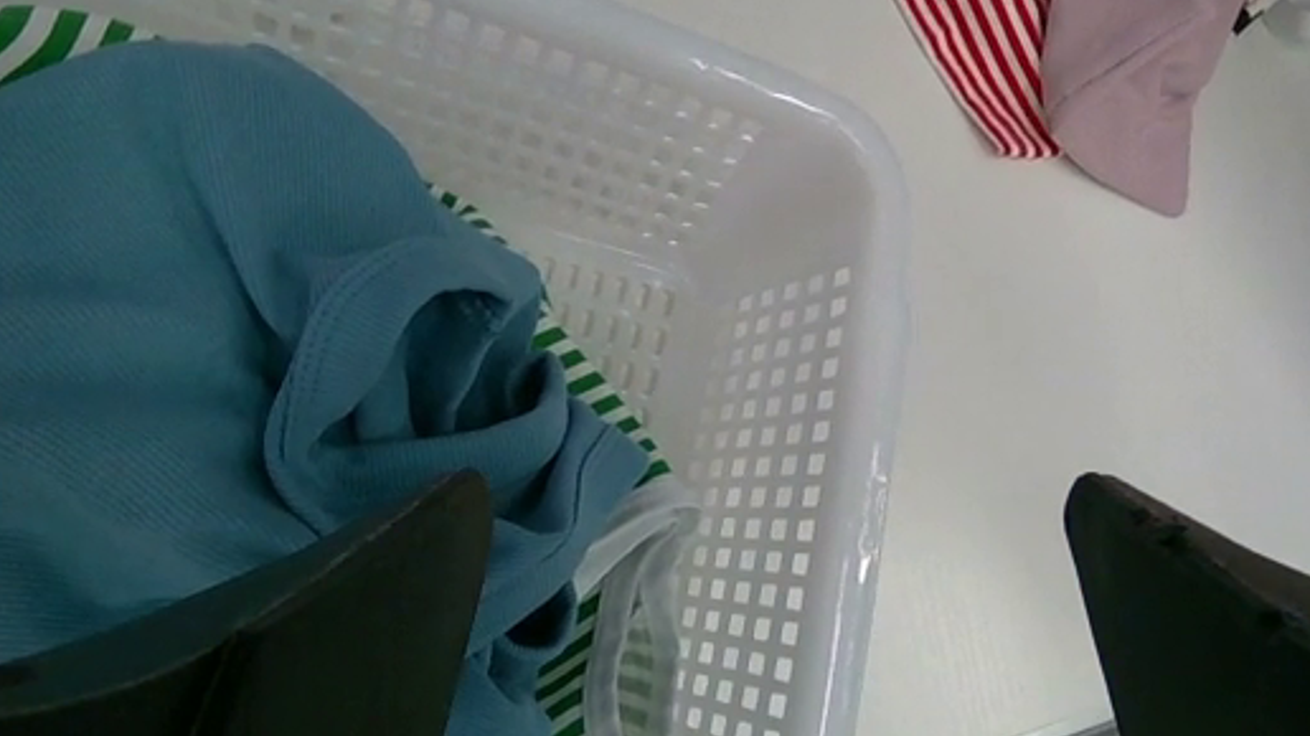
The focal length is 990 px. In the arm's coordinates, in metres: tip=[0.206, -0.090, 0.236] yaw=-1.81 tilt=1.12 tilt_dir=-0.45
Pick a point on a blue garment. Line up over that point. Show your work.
Blue garment: pixel (186, 300)
Where the gripper would land: (583, 527)
Error right in the image ≈ -0.101 m
Error up in the image ≈ 0.048 m
Image right, in the arm's axes = (cos(yaw), sin(yaw)) = (cos(-1.81), sin(-1.81)) = (-0.237, -0.972)
Image up, in the arm's axes = (-sin(yaw), cos(yaw)) = (0.972, -0.237)
Move = error right × image right + error up × image up = -0.101 × (-0.237, -0.972) + 0.048 × (0.972, -0.237) = (0.071, 0.087) m
New position = tip + move = (0.206, -0.090) + (0.071, 0.087) = (0.277, -0.003) m
Distance to move = √(0.071² + 0.087²) = 0.112 m
Lined up already (within 0.02 m)? 0.112 ≥ 0.02, so no
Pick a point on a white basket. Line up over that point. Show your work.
White basket: pixel (846, 249)
Where the gripper would land: (583, 527)
Error right in the image ≈ 0.078 m
Error up in the image ≈ 0.092 m
Image right, in the arm's axes = (cos(yaw), sin(yaw)) = (cos(-1.81), sin(-1.81)) = (-0.237, -0.972)
Image up, in the arm's axes = (-sin(yaw), cos(yaw)) = (0.972, -0.237)
Move = error right × image right + error up × image up = 0.078 × (-0.237, -0.972) + 0.092 × (0.972, -0.237) = (0.071, -0.098) m
New position = tip + move = (0.206, -0.090) + (0.071, -0.098) = (0.277, -0.188) m
Distance to move = √(0.071² + (-0.098)²) = 0.121 m
Lined up already (within 0.02 m)? 0.121 ≥ 0.02, so no
